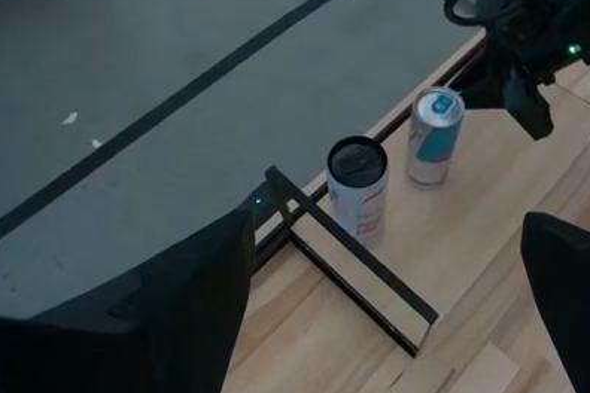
Q: What's the left-right separation from the fingertips to the canned beverage at pixel x=438, y=104 in inches? Positive means left.
A: -2.8
Q: Does the TCP fall short of the canned beverage at pixel x=438, y=104 after 8.7 inches along its heading?
A: Yep
